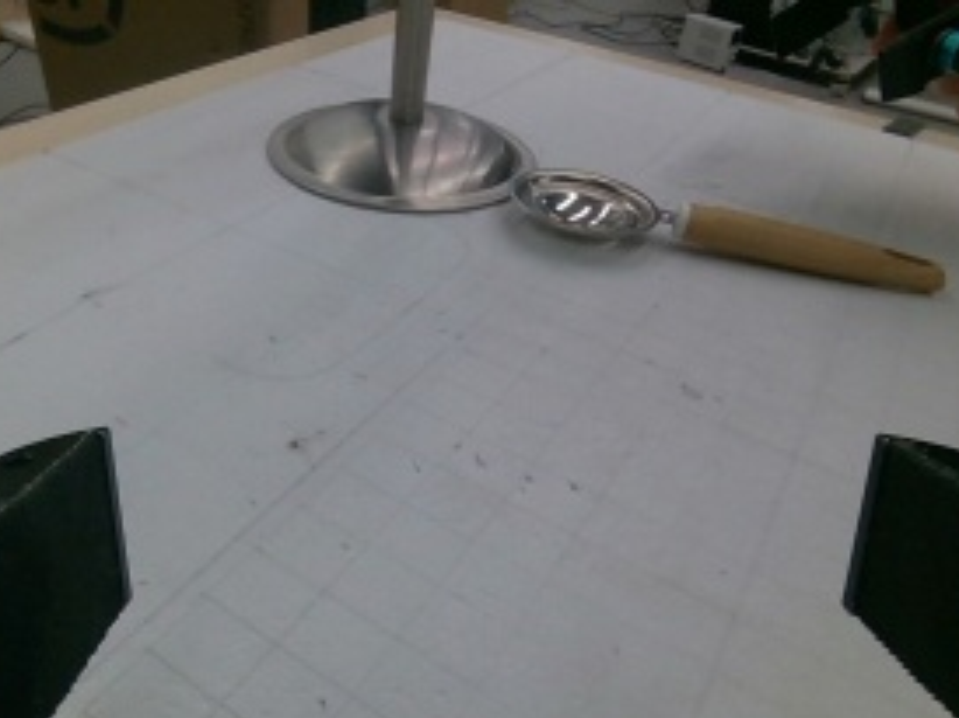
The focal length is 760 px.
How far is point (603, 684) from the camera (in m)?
0.187
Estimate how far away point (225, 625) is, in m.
0.191
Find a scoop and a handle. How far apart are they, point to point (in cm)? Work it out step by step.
Scoop: pixel (575, 201), depth ≈ 37.6 cm
Handle: pixel (733, 232), depth ≈ 35.1 cm
Offset in the image plane ≈ 7.1 cm
Depth offset = 37.6 - 35.1 = 2.5 cm
Distance = √(offset in the image plane² + depth offset²) = √(7.1² + 2.5²) = 7.5 cm
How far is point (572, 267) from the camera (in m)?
0.344
